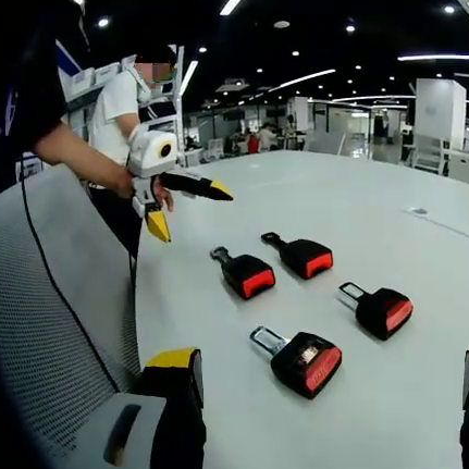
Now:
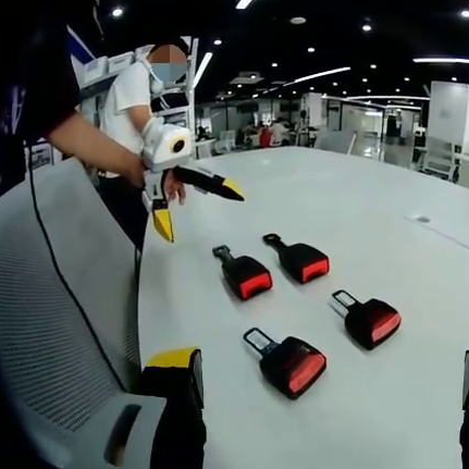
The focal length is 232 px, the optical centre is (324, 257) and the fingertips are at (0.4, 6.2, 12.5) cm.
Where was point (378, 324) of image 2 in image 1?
[390, 313]
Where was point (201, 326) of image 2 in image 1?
[203, 329]
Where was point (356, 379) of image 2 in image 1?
[372, 370]
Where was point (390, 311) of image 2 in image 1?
[401, 299]
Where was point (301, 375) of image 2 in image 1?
[318, 372]
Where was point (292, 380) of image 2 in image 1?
[308, 378]
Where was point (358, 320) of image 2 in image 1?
[369, 311]
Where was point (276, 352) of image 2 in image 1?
[288, 349]
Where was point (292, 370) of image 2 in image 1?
[307, 367]
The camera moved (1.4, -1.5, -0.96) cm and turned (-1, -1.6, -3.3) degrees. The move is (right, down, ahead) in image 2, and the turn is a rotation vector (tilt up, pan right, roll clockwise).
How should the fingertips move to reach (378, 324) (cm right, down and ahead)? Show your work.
In image 1: (390, 313)
Lens distortion: small
Without the rotation = (390, 313) rotated by (1, 1.6, 3.3) degrees = (394, 313)
Parallax in x = 394 - 378 = 16 px
Pixels from centre = 394 - 324 = 70 px
Depth = (focal length * move right - pixels from centre * move ahead) / parallax = (232 * 1.4 - 70 * (-0.96)) / 16 = (324.8 - (-67.2)) / 16 = 392 / 16 = 24.5 cm
Right of the camera ~ 5.9 cm
Down from the camera ~ 7.5 cm
Offset = (right, down, depth) - fingertips = (5.9, 7.5, 24.5) - (0.4, 6.2, 12.5) = (5.5, 1.3, 12.0) cm
Between the fingers? no
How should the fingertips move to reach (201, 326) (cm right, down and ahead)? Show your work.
In image 1: (203, 329)
Lens distortion: too large to triangulate
Estimated depth ~ 25.4 cm
Right of the camera ~ -15.6 cm
Down from the camera ~ 8.8 cm
Offset = (right, down, depth) - fingertips = (-15.6, 8.8, 25.4) - (0.4, 6.2, 12.5) = (-16.0, 2.6, 12.9) cm
Between the fingers? no
